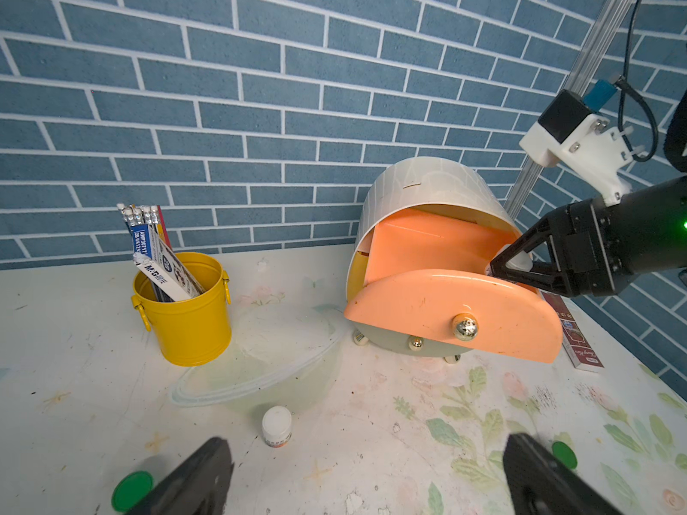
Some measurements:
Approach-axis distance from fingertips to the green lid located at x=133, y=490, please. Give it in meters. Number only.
0.092
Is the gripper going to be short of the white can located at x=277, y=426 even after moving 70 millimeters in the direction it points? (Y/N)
Y
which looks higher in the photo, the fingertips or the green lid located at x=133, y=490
the fingertips
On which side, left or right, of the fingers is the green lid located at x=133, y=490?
left
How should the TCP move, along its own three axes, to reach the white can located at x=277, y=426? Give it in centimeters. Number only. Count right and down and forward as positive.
(-10.6, 21.1, 16.5)
